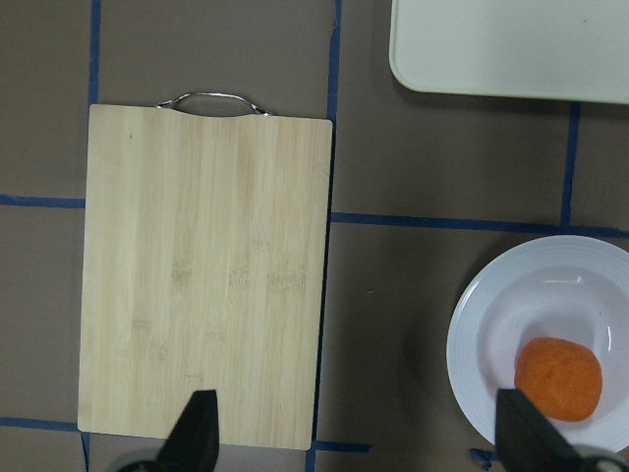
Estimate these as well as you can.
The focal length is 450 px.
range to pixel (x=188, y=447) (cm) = 11.6
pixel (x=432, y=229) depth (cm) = 46.5
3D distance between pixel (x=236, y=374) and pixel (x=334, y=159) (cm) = 24.0
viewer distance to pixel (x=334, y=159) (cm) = 46.3
